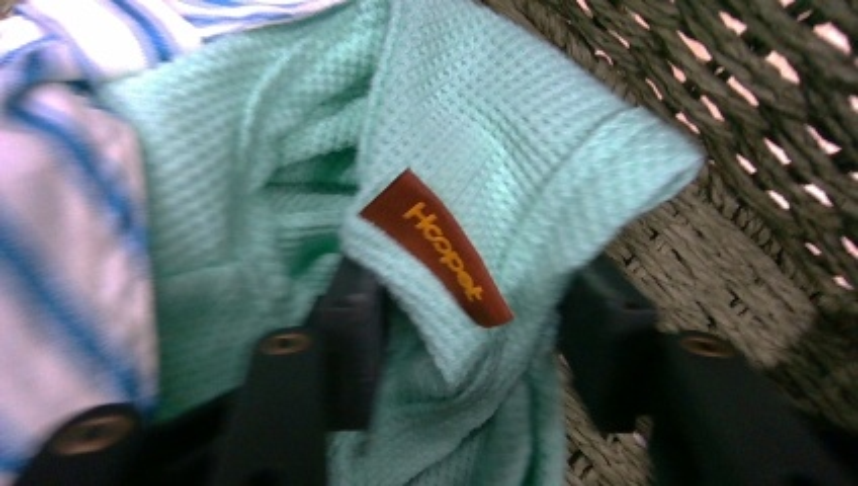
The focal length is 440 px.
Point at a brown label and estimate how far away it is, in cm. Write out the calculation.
Position in the image: (438, 250)
Endpoints: (384, 191), (511, 318)
Size in pixels = √((511 − 384)² + (318 − 191)²) = 180 px
Real size ≈ 3.7 cm
Distance = focal length × real size ÷ size in pixels = 440 × 3.7 ÷ 180 = 9.0 cm
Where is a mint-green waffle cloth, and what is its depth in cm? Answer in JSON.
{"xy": [484, 112], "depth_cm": 9.4}
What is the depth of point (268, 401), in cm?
5.8
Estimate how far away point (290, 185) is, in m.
0.106
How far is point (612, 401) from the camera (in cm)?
7.7
